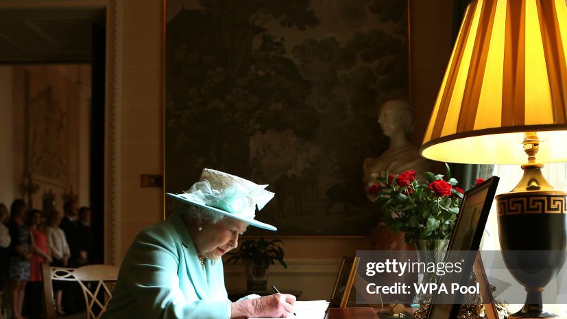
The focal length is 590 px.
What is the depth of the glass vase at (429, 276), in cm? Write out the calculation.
Opposite edges: (432, 240), (428, 301)
Physical size ≈ 20.9 cm
Size in the image = sqrt((432 - 428)^2 + (301 - 240)^2) = 61 px
Depth = focal length * physical size / size in the image = 590 * 20.9 / 61 = 202.1 cm
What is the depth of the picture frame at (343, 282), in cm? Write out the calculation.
Opposite edges: (353, 256), (337, 307)
Physical size ≈ 20.8 cm
Size in the image = sqrt((353 - 337)^2 + (307 - 256)^2) = 53 px
Depth = focal length * physical size / size in the image = 590 * 20.8 / 53 = 231.5 cm
